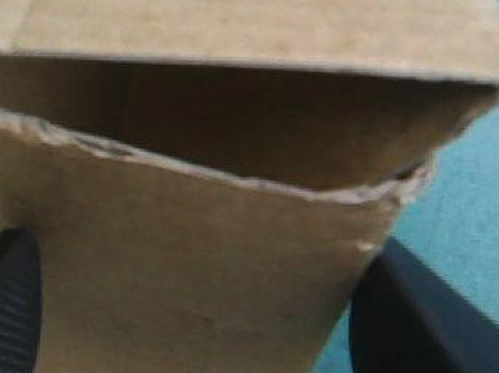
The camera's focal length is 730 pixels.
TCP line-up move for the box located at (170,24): Left: 0 cm and up: 5 cm.
